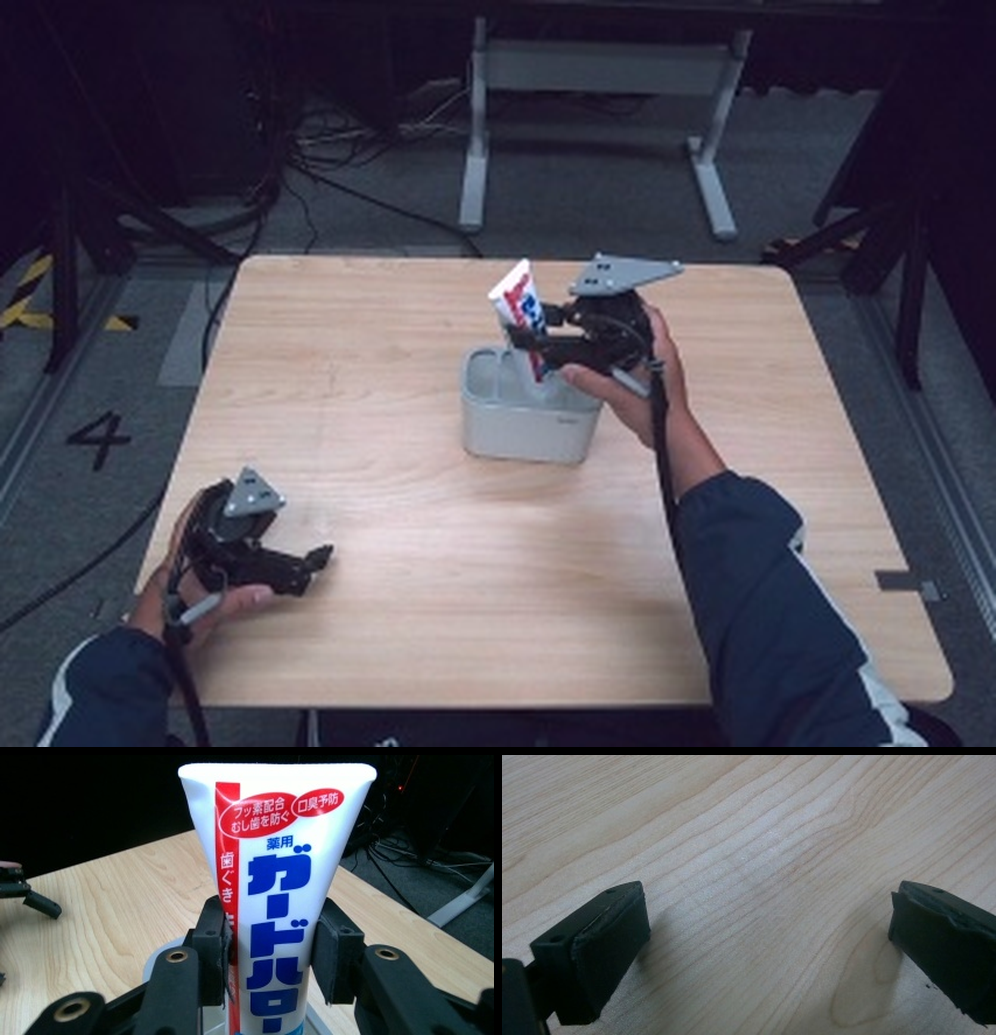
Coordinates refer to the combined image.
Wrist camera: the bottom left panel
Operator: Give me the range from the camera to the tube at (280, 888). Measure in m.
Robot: 0.076 m
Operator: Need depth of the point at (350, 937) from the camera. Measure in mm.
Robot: 71 mm
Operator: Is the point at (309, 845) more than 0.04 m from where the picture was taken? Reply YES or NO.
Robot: YES
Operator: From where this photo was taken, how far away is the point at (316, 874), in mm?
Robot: 75 mm
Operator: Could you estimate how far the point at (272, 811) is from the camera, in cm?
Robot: 6.7 cm
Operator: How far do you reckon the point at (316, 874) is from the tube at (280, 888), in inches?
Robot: 0.4 in
